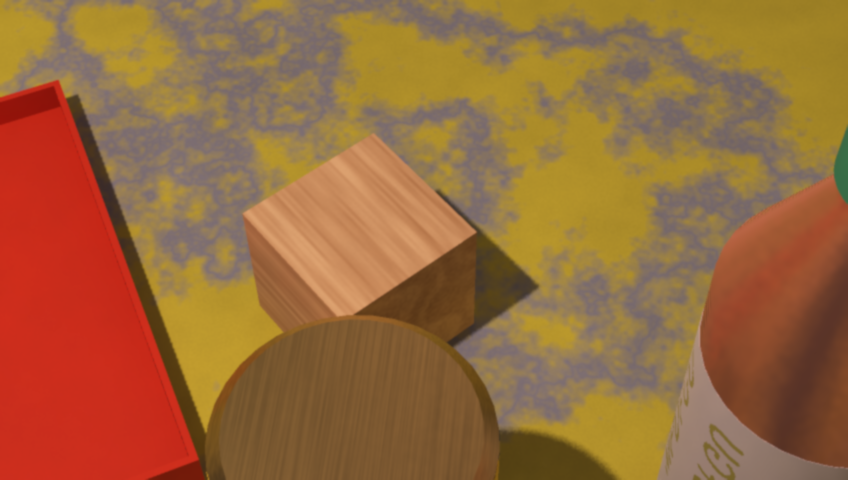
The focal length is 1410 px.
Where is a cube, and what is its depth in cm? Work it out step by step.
Position in the image: (363, 246)
Endpoints: (246, 230), (476, 240)
Apparent size = √((476 - 246)² + (240 - 230)²) = 230 px
Physical size ≈ 7.6 cm
Distance = focal length · physical size / apparent size = 1410 · 7.6 / 230 = 46.6 cm
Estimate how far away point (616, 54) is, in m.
0.576
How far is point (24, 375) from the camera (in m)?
0.486
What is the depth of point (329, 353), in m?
0.365
